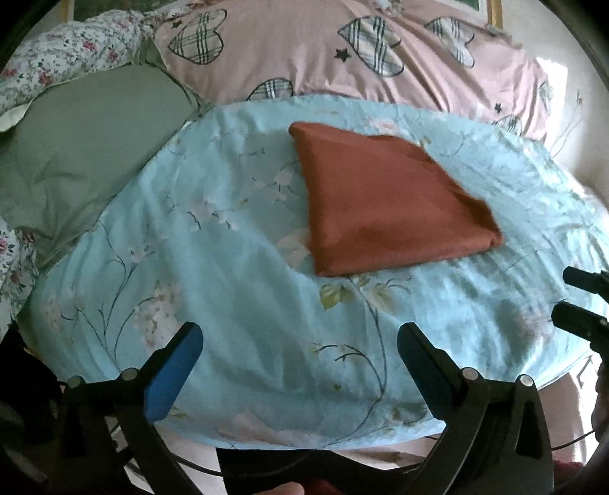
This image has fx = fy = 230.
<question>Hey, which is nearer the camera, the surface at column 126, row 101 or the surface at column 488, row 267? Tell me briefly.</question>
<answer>Should be the surface at column 488, row 267.</answer>
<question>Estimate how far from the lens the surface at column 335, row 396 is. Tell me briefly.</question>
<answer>Roughly 15.4 cm.</answer>
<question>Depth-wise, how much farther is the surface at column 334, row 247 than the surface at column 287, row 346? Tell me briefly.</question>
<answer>Roughly 4.0 cm.</answer>
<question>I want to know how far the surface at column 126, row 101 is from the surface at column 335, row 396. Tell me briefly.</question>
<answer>Straight line: 61.8 cm.</answer>
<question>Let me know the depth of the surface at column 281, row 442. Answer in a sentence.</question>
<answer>It's about 14.5 cm away.</answer>
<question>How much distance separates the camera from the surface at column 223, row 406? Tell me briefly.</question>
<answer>Looks like 15.0 cm.</answer>
